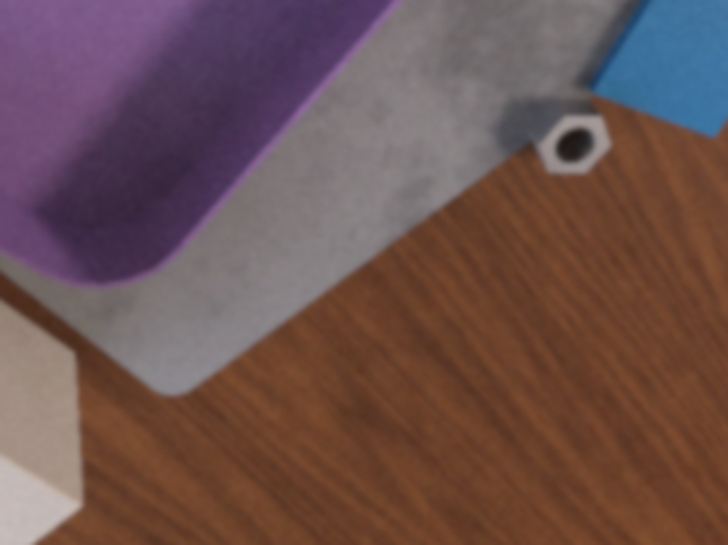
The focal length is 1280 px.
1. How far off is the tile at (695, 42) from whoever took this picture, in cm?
It's roughly 51.0 cm from the lens.
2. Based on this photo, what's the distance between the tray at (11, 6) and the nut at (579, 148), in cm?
That's roughly 22.9 cm.
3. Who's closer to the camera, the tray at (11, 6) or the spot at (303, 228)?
The closer one is the tray at (11, 6).
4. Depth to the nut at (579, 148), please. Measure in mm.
Approximately 527 mm.
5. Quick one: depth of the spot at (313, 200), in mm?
Its depth is about 522 mm.
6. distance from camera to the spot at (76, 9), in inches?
It's about 17.7 in away.
